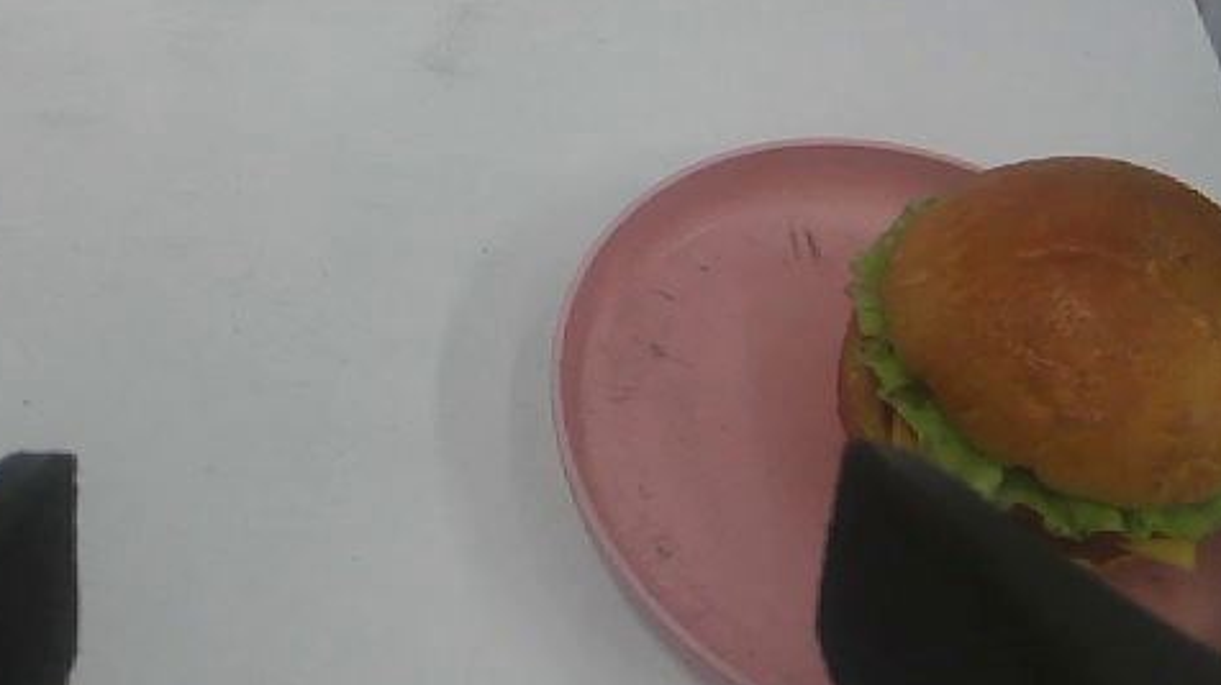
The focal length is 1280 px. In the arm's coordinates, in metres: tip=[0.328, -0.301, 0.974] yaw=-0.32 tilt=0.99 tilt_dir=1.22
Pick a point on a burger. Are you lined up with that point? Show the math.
Burger: pixel (1076, 342)
Going straight down, the gripper lands: below the image
Error right in the image ≈ 0.165 m
Error up in the image ≈ 0.113 m
Image right, in the arm's axes = (cos(yaw), sin(yaw)) = (cos(-0.32), sin(-0.32)) = (0.949, -0.315)
Image up, in the arm's axes = (-sin(yaw), cos(yaw)) = (0.315, 0.949)
Move = error right × image right + error up × image up = 0.165 × (0.949, -0.315) + 0.113 × (0.315, 0.949) = (0.192, 0.055) m
New position = tip + move = (0.328, -0.301) + (0.192, 0.055) = (0.520, -0.246) m
Length of the move = √(0.192² + 0.055²) = 0.200 m
Lined up (within 0.02 m)? 0.200 ≥ 0.02, so no
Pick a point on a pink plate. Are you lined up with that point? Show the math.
Pink plate: pixel (698, 386)
Going straight down, the gripper lands: below the image
Error right in the image ≈ 0.097 m
Error up in the image ≈ 0.147 m
Image right, in the arm's axes = (cos(yaw), sin(yaw)) = (cos(-0.32), sin(-0.32)) = (0.949, -0.315)
Image up, in the arm's axes = (-sin(yaw), cos(yaw)) = (0.315, 0.949)
Move = error right × image right + error up × image up = 0.097 × (0.949, -0.315) + 0.147 × (0.315, 0.949) = (0.138, 0.109) m
New position = tip + move = (0.328, -0.301) + (0.138, 0.109) = (0.466, -0.192) m
Length of the move = √(0.138² + 0.109²) = 0.176 m
Lined up (within 0.02 m)? 0.176 ≥ 0.02, so no
